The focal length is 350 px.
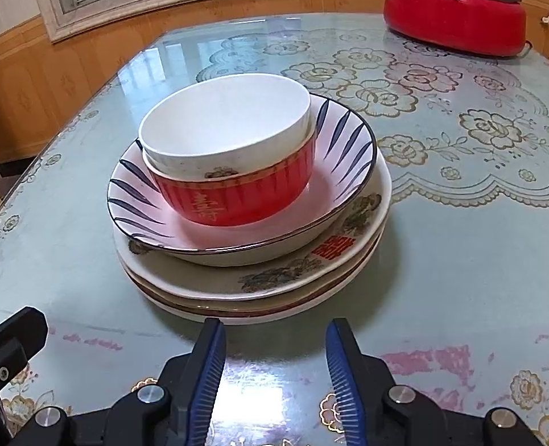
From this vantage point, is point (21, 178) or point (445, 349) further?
point (21, 178)

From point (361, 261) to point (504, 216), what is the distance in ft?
0.53

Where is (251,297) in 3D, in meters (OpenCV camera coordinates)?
(-0.012, 0.038, 0.174)

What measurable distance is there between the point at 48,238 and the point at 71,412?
194mm

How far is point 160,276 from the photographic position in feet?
0.64

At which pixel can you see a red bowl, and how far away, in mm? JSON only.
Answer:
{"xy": [235, 193], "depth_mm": 188}

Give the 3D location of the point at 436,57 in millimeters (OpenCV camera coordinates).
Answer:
(286, -296, 524)

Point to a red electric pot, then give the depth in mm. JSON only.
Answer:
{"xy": [457, 11], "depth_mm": 484}

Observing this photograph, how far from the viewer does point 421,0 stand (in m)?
0.51

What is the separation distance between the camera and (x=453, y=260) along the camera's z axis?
0.23 meters

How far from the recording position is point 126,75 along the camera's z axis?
62.2 cm

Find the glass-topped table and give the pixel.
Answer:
(511,236)

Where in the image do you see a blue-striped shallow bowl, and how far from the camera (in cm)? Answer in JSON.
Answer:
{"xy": [138, 193], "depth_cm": 23.8}

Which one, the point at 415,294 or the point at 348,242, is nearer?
the point at 348,242

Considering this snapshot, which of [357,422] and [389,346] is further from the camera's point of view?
[389,346]

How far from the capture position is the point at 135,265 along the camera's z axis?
7.98 inches

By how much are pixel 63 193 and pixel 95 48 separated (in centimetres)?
152.0

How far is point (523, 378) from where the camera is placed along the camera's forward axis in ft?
0.54

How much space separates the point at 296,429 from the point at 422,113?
0.37m

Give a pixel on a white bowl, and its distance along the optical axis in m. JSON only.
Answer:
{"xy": [226, 122], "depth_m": 0.227}

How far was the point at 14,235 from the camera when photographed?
31.9 centimetres

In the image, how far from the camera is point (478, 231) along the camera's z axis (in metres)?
0.25
